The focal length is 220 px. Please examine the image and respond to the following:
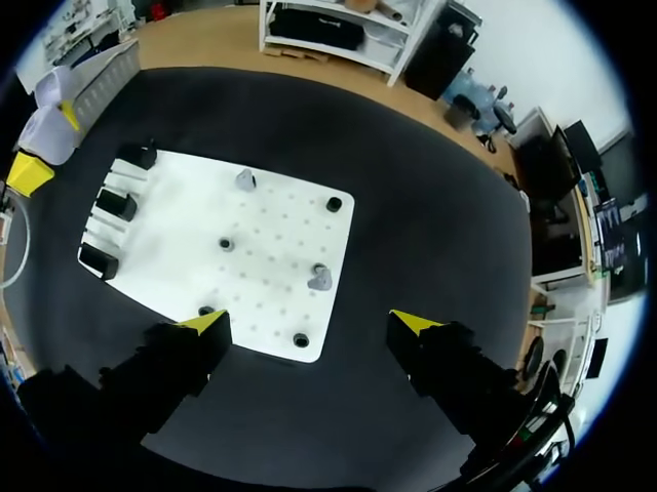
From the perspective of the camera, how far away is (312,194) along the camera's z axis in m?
0.20

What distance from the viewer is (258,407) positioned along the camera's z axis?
150mm

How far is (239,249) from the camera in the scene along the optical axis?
177mm

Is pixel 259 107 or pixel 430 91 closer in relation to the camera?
pixel 259 107

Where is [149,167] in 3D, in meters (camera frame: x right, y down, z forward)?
(-0.181, -0.078, 0.176)

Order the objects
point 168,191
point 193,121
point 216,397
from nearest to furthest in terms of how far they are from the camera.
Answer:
point 216,397
point 168,191
point 193,121

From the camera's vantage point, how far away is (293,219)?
191 millimetres

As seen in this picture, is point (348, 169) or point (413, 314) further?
point (348, 169)

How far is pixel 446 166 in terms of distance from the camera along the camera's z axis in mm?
255

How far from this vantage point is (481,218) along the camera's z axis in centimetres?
24.6

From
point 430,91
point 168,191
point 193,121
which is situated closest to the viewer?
point 168,191

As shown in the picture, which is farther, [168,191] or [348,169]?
[348,169]

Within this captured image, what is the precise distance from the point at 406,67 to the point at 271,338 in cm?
238.3

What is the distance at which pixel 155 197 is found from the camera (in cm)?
17.4

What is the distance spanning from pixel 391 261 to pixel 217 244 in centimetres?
16.3

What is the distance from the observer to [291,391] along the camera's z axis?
160 millimetres

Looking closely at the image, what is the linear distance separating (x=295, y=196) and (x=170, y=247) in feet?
0.41

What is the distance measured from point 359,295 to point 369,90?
169.1 centimetres

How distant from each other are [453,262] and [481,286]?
0.217 feet

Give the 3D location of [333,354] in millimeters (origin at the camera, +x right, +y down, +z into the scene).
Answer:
(15, 103, 174)

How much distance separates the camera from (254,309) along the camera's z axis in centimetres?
16.7

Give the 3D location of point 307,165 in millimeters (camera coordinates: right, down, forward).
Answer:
(-9, -76, 216)

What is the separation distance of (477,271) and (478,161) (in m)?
0.20
